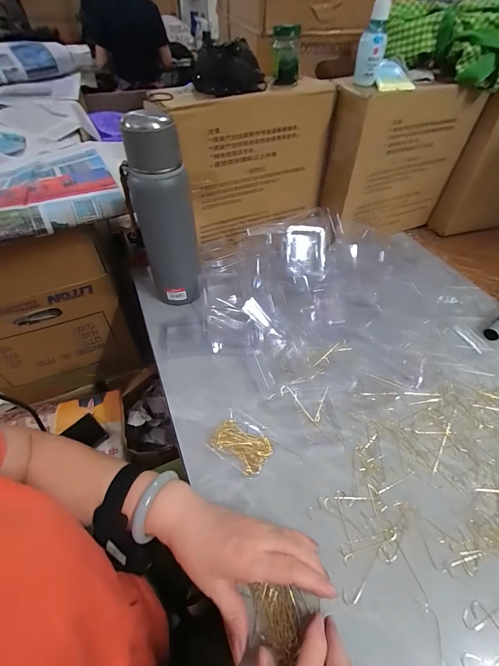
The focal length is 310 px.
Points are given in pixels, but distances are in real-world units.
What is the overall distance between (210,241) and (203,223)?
0.040m

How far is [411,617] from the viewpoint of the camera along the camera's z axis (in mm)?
286

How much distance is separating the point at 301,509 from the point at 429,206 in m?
0.693

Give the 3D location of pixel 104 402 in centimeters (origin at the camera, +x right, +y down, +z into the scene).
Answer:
(-33.8, 16.2, 72.9)

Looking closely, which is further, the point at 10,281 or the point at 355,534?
the point at 10,281

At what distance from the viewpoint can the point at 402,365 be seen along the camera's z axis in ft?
1.525

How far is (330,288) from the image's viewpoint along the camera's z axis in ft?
1.710

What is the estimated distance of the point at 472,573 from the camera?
0.308 metres

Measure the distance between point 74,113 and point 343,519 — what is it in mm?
1159

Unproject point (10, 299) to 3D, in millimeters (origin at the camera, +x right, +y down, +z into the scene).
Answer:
(-448, -62, 588)

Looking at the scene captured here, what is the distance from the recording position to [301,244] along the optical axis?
0.622 meters

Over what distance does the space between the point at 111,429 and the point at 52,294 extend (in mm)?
305

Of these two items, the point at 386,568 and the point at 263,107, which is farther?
the point at 263,107

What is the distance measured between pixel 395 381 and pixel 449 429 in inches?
3.40

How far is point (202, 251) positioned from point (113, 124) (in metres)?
0.725

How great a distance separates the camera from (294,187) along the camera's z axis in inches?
23.38

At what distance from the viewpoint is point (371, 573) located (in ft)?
1.006

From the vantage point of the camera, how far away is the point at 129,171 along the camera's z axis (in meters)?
0.404

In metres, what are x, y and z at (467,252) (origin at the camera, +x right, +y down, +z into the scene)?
(0.493, -0.182, 0.708)

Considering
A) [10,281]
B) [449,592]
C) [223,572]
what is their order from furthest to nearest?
[10,281] → [449,592] → [223,572]

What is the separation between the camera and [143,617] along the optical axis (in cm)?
34.8

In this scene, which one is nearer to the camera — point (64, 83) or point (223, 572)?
point (223, 572)

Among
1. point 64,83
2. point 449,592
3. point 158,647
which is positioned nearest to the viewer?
point 449,592
